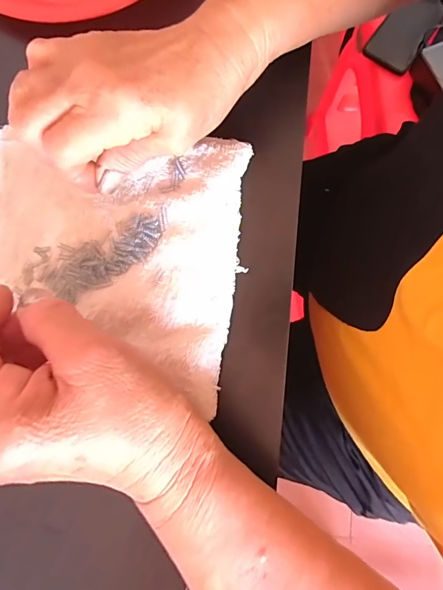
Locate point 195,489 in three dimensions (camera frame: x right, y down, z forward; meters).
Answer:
(-0.009, 0.086, 0.205)

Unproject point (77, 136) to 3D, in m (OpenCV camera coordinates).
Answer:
(-0.072, -0.083, 0.202)

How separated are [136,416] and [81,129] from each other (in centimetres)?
14.0

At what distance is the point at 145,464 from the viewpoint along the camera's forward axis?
0.656 feet

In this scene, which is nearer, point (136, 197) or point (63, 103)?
point (63, 103)

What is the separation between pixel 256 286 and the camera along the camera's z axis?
27.3 cm

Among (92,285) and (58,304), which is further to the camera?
(92,285)

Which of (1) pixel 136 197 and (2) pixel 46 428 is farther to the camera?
(1) pixel 136 197

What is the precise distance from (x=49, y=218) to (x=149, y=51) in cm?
13.9

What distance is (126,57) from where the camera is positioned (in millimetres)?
193

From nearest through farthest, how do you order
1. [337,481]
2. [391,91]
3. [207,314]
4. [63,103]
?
[63,103]
[207,314]
[337,481]
[391,91]

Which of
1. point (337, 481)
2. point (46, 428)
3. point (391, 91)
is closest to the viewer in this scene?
point (46, 428)

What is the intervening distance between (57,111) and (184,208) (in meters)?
0.09

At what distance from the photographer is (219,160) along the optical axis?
0.843ft

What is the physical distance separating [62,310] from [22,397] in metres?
0.04

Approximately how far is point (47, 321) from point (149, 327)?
73 mm

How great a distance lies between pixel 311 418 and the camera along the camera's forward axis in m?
0.44

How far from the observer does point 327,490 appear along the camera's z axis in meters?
0.45

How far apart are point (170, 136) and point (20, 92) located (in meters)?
0.09

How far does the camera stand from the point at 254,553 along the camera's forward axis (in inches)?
8.18

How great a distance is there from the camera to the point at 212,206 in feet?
0.84

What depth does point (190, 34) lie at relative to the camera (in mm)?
198

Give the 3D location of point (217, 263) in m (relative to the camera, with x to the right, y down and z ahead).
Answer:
(-0.001, -0.024, 0.261)
